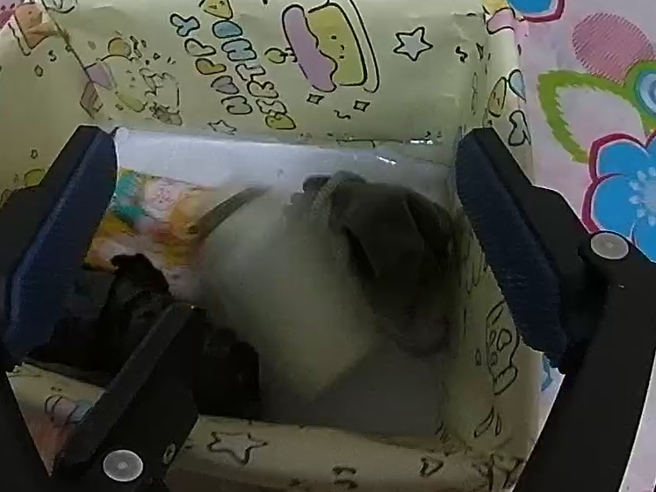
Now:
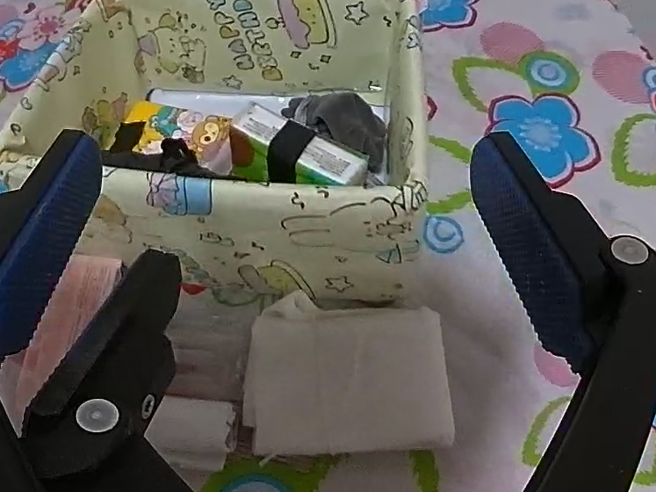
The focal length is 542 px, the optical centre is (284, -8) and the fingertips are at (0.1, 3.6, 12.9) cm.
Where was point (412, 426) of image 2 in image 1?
out of view
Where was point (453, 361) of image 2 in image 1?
out of view
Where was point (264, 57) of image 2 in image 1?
[267, 100]
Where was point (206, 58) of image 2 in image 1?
[181, 98]
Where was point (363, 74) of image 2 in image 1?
[418, 124]
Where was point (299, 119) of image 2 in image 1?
[318, 226]
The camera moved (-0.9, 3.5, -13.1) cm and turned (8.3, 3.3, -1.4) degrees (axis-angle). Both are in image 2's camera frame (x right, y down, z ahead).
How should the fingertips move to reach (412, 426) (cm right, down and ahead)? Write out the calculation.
Same point in image 1: out of view, so can't triangulate
Depth ≈ 16.7 cm
Right of the camera ≈ 5.3 cm
Down from the camera ≈ 18.1 cm
Offset = (right, down, depth) - fingertips = (5.3, 18.1, 16.7) - (0.1, 3.6, 12.9) = (5.2, 14.5, 3.8) cm
Between the fingers? no
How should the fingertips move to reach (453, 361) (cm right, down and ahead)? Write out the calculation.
Same point in image 1: out of view, so can't triangulate
Depth ≈ 20.4 cm
Right of the camera ≈ 8.0 cm
Down from the camera ≈ 17.5 cm
Offset = (right, down, depth) - fingertips = (8.0, 17.5, 20.4) - (0.1, 3.6, 12.9) = (7.9, 13.9, 7.5) cm
Between the fingers? no
